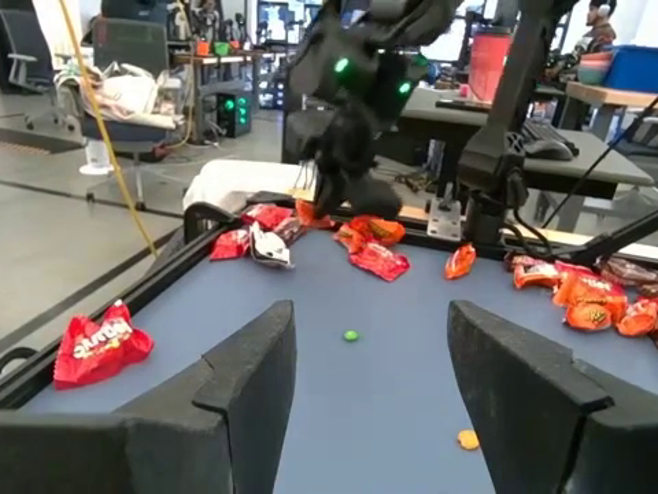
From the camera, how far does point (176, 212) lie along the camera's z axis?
9.842 feet

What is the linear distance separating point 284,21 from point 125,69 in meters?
2.713

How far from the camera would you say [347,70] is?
1.353ft

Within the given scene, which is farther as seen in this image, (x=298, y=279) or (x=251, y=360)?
(x=298, y=279)

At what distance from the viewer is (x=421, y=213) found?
0.765 metres

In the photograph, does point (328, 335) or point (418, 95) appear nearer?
point (328, 335)

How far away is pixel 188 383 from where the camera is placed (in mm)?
66

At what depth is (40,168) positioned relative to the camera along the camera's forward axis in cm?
363.9

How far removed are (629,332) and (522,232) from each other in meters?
0.237

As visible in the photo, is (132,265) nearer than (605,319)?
No

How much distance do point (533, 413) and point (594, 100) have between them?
2.472 meters

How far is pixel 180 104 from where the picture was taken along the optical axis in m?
3.274

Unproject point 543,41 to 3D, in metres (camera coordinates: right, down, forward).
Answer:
(0.273, -0.261, 0.562)

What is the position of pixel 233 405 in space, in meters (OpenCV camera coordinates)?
(-0.013, 0.022, 0.061)

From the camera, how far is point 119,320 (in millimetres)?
397

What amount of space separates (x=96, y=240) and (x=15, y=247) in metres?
0.396

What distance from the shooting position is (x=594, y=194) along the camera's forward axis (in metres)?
0.970

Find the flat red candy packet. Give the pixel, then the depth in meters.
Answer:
(103, 345), 0.374 meters
